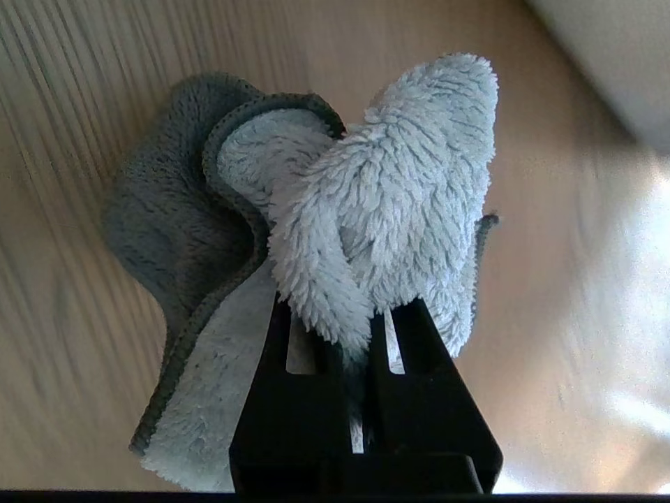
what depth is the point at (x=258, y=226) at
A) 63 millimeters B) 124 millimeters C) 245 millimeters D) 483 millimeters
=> B)
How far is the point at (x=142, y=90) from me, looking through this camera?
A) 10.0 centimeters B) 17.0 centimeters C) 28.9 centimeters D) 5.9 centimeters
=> B)
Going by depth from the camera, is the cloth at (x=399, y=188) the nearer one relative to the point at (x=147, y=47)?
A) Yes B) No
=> A)
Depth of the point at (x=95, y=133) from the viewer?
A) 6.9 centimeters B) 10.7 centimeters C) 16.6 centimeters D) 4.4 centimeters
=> C)
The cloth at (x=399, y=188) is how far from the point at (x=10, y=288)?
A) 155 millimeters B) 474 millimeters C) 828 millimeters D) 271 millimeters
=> A)
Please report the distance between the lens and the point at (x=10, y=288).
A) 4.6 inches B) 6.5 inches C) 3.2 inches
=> B)
